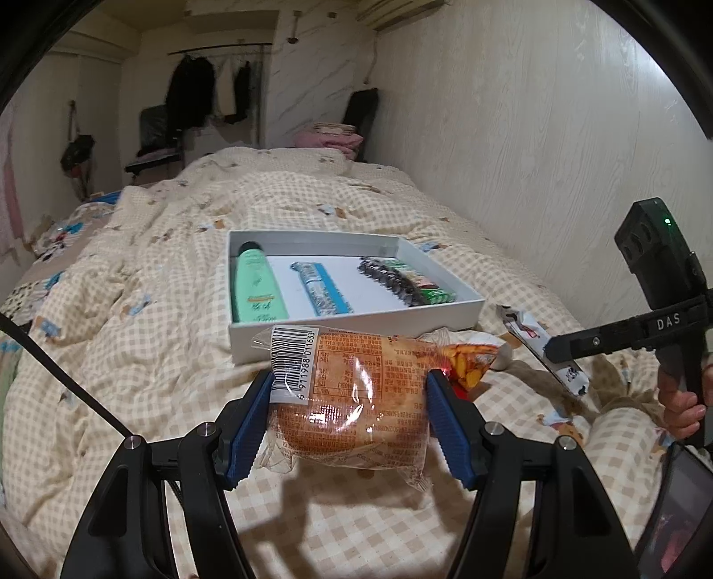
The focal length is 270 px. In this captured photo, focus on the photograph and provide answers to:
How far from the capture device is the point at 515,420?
6.20 inches

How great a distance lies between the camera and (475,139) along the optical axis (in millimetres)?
791

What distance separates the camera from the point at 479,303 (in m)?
0.28

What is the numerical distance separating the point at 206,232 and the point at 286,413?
0.45 m

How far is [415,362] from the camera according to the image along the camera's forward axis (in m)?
0.11

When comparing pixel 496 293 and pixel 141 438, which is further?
pixel 496 293

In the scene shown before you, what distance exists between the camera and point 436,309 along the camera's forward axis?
25.1 centimetres

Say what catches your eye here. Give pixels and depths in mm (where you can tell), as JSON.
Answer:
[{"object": "wrapped bread bun", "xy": [352, 401], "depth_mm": 99}, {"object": "white box", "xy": [357, 325]}]

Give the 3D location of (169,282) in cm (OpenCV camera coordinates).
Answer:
(-26.9, -3.2, 34.5)

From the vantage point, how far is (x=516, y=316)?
0.17m

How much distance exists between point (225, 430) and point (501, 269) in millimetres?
402

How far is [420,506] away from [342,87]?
2.37 meters

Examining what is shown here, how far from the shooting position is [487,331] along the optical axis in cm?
31.4

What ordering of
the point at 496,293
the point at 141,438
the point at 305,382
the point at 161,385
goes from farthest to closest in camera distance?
the point at 496,293 > the point at 161,385 > the point at 305,382 > the point at 141,438

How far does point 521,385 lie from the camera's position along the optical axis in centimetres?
18.2

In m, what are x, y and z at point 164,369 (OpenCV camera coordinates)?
(-0.207, 0.073, 0.251)

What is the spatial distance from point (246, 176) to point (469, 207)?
768mm

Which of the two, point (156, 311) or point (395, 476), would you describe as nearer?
point (395, 476)
